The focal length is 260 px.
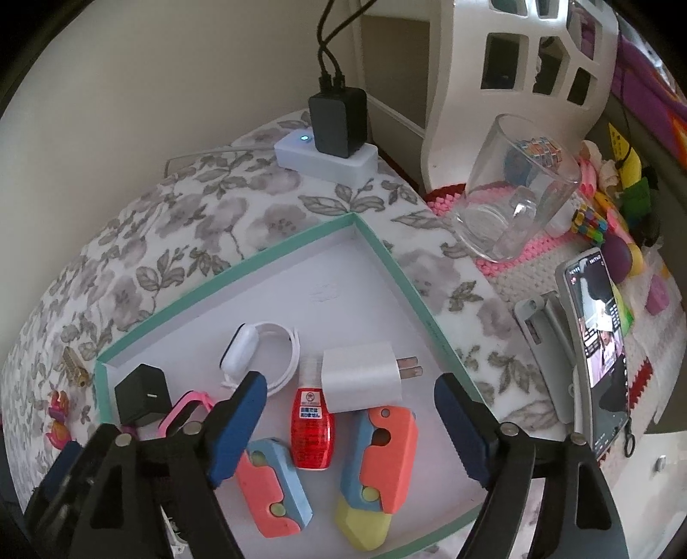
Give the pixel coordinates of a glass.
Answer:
(515,201)

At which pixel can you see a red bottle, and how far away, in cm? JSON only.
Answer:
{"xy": [311, 428], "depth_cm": 14.6}

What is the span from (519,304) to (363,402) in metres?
0.157

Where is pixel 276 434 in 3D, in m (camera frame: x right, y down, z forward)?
(-0.050, 0.091, 0.163)

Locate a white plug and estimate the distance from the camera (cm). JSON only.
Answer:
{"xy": [365, 374], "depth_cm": 13.6}

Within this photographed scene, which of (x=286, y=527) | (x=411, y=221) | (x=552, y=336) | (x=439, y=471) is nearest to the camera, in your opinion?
(x=286, y=527)

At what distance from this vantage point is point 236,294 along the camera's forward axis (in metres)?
0.209

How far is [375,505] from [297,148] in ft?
1.057

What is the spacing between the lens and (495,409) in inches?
6.15

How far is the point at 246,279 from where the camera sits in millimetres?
203

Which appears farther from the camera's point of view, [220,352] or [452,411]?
[220,352]

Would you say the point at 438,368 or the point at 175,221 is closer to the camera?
the point at 438,368

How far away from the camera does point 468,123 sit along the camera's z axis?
18.8 cm

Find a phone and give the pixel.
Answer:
(597, 344)

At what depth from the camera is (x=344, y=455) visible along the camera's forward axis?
15.4cm

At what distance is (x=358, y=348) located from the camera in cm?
16.4

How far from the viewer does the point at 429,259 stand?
211 millimetres

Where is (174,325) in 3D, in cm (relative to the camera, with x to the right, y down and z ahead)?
(-15.4, 2.0, 19.8)

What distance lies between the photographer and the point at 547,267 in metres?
0.213

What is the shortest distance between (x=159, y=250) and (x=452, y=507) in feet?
1.231

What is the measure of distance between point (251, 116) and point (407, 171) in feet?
0.900
